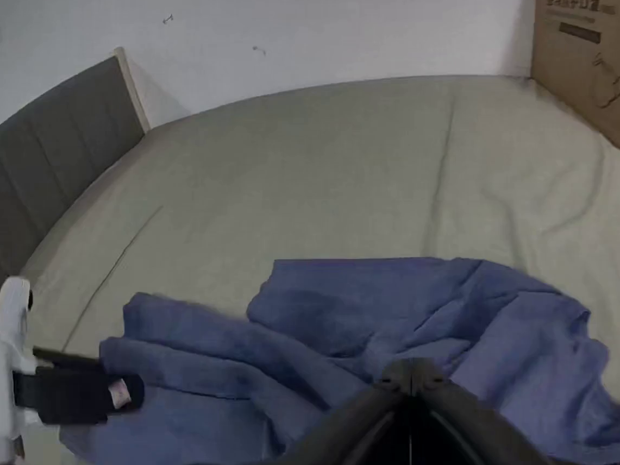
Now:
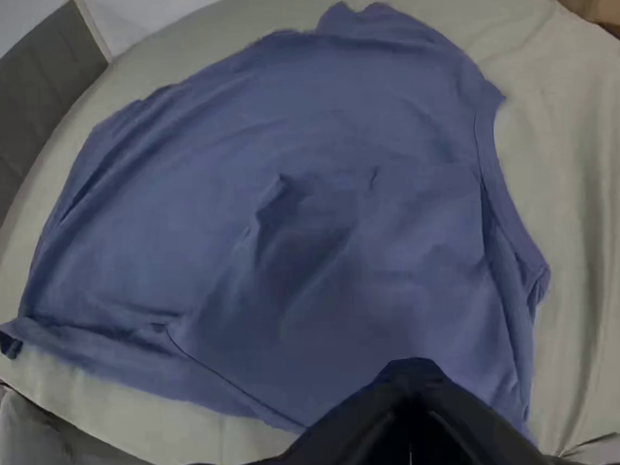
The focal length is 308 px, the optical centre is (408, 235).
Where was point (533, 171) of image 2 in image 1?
[616, 369]
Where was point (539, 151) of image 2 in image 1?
[619, 346]
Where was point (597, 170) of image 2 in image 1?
out of view
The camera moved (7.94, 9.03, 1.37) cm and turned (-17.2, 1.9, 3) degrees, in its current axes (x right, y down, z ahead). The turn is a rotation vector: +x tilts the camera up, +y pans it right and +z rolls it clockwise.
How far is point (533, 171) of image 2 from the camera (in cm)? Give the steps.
Same point in image 1: (616, 369)
Lens distortion: too large to triangulate
Depth by eye ≈ 23.2 cm
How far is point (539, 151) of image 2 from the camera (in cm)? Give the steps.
Same point in image 1: (619, 346)
Lens distortion: too large to triangulate
Depth by eye ≈ 24.3 cm
